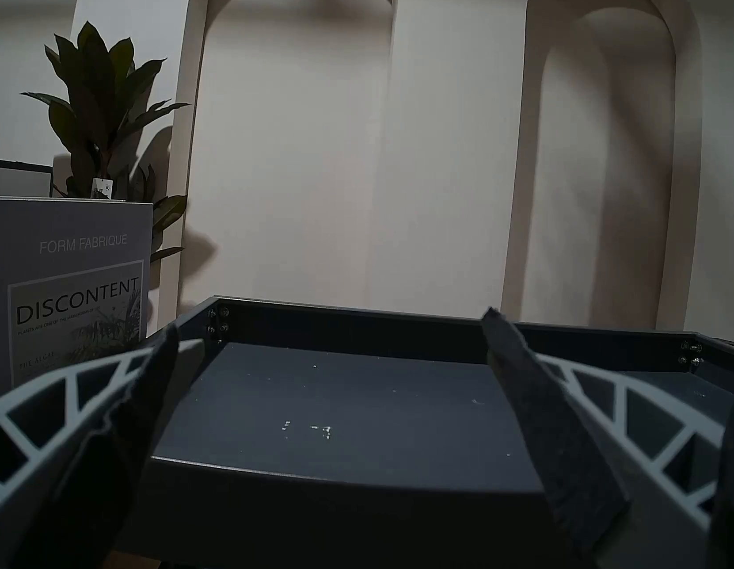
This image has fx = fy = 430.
**Kindly provide the distance between the surface at x=98, y=57 and the surface at x=466, y=423. I need it in cm. Reply in plain English.**
Close to 144 centimeters.

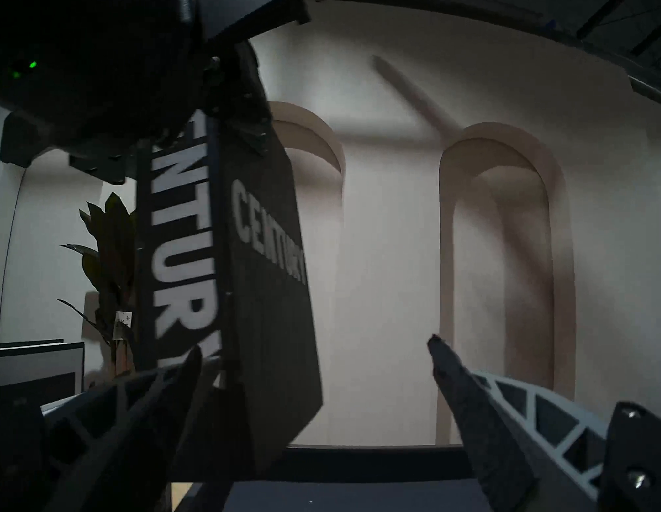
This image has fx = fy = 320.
**Kindly provide the distance between the surface at x=348, y=255 and the surface at x=178, y=189. I need it in cm. Reply in plain English.**
Close to 144 centimeters.

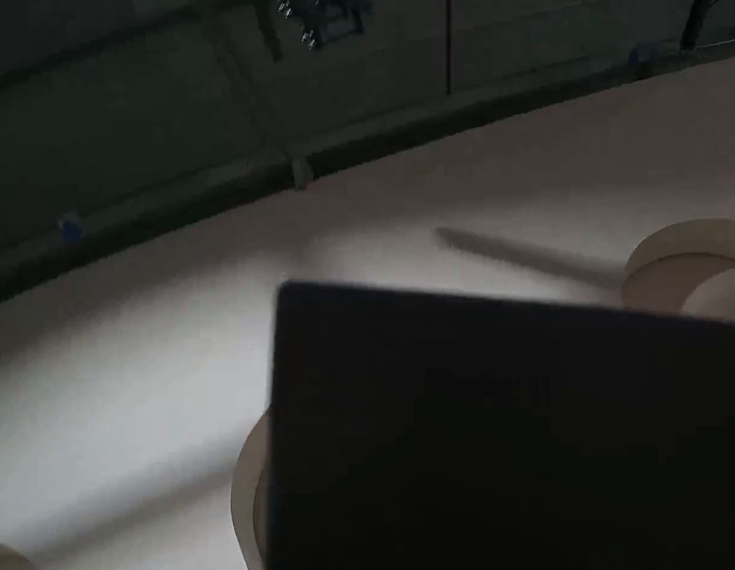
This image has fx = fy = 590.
**Kindly provide the distance between the surface at x=520, y=199 and the surface at x=58, y=567. I need it in cm. Reply in plain English.**
Close to 183 centimeters.

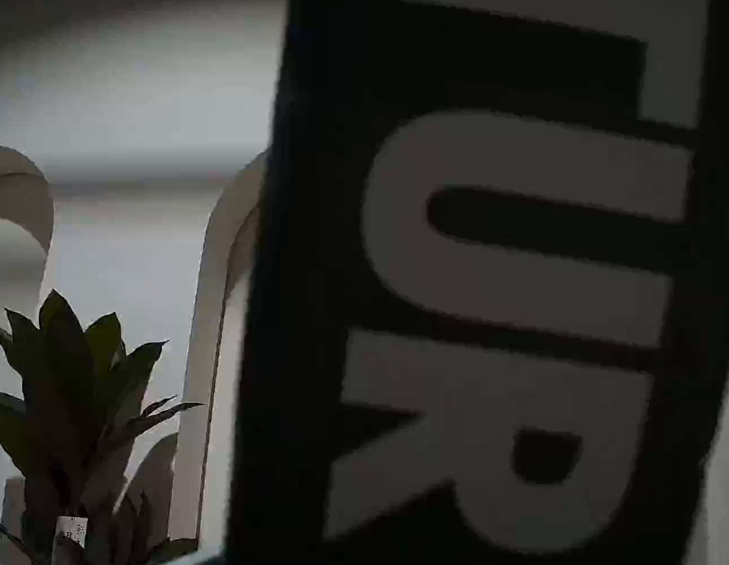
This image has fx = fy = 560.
**Kindly provide the distance between the surface at x=548, y=243 and the surface at x=727, y=492. I need it in cm. Reply in plain English.**
Close to 176 centimeters.

